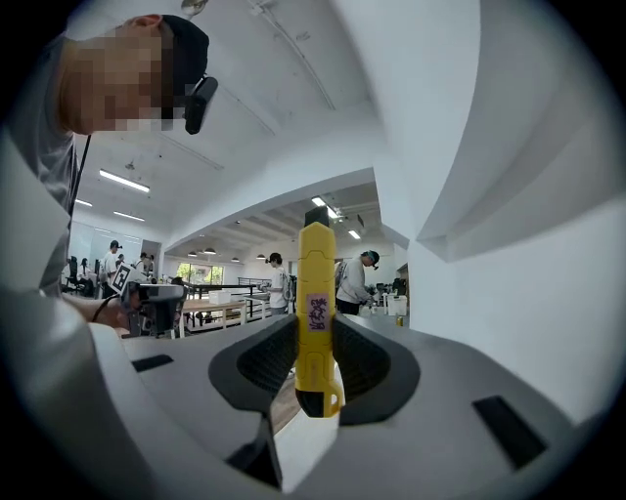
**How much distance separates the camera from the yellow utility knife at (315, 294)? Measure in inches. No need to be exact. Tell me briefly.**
The camera sees the yellow utility knife at (315, 294) at a depth of 4 in.

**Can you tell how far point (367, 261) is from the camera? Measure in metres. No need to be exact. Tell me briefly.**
Point (367, 261) lies at roughly 2.06 m from the camera.

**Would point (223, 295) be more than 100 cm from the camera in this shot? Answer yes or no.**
yes

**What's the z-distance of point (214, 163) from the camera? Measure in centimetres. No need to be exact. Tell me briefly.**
Seen from the camera, point (214, 163) lies at a depth of 239 cm.

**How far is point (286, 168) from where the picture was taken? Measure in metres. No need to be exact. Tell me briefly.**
Point (286, 168) sits 1.53 m from the camera.

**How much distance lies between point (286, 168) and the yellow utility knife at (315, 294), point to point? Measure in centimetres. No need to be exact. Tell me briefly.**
The yellow utility knife at (315, 294) lies at a distance from point (286, 168) of about 172 cm.

